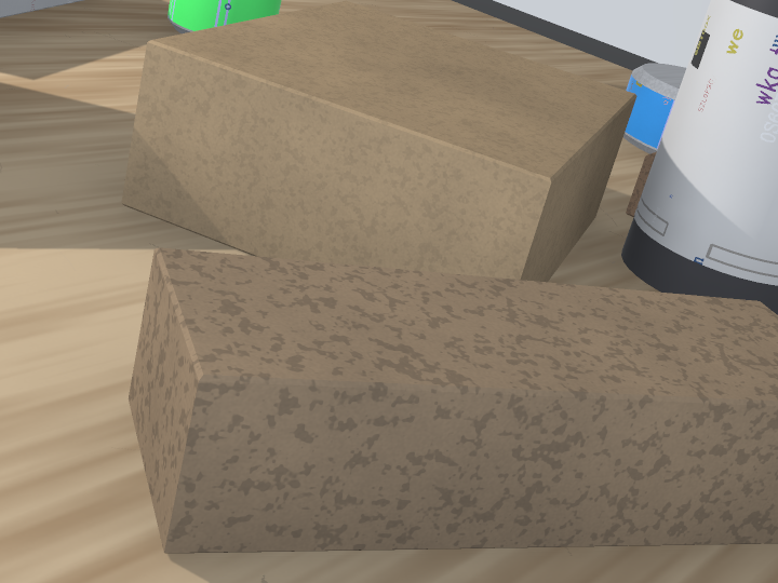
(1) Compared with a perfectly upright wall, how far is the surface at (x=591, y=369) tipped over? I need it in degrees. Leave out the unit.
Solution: 90
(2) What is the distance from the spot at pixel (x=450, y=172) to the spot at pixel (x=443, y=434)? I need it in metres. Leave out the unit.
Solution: 0.109
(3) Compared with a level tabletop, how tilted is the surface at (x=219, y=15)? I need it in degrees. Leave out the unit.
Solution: 90
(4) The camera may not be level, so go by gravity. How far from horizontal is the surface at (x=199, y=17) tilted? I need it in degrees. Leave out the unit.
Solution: 90
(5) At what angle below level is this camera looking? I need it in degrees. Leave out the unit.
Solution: 23
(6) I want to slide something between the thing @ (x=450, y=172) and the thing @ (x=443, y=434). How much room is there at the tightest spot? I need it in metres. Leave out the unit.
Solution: 0.033
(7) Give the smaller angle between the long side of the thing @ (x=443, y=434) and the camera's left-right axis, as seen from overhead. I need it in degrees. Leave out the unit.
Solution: 19
